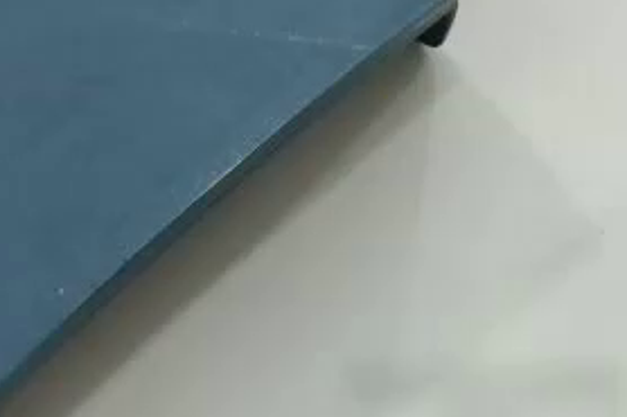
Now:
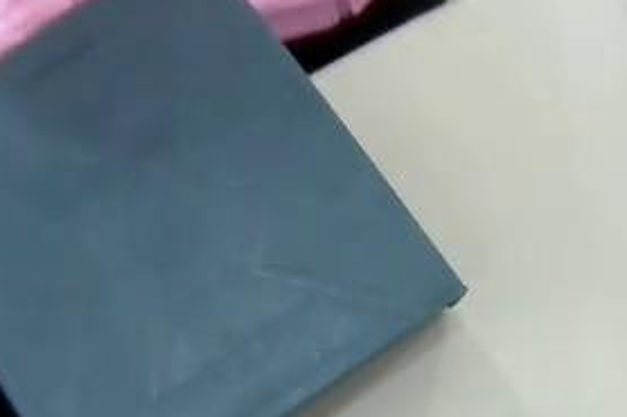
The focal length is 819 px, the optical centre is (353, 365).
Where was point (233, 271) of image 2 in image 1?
[41, 21]
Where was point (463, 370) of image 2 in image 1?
[469, 146]
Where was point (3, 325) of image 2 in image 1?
out of view
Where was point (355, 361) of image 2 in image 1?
[261, 142]
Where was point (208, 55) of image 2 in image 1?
out of view
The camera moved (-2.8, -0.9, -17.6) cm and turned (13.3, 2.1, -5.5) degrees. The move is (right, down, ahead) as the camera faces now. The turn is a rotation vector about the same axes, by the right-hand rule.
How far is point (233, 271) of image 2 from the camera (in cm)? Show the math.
Same point in image 1: (41, 21)
Lens distortion: too large to triangulate
Estimated depth ≈ 39.0 cm
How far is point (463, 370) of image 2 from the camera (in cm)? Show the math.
Same point in image 1: (469, 146)
Lens distortion: too large to triangulate
Estimated depth ≈ 44.2 cm
